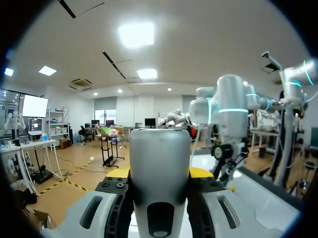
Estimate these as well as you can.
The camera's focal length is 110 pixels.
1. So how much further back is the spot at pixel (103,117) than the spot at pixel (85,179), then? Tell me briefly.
3.95 meters farther.
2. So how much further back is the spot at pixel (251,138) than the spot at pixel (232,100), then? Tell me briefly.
2.93 meters farther.
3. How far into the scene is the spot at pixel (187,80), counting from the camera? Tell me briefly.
Somewhere near 3.80 meters.
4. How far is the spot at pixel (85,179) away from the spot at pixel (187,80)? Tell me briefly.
Around 4.38 meters.
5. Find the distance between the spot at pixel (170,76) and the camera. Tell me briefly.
Looks like 3.47 meters.
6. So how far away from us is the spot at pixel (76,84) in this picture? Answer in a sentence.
I'd estimate 3.02 meters.
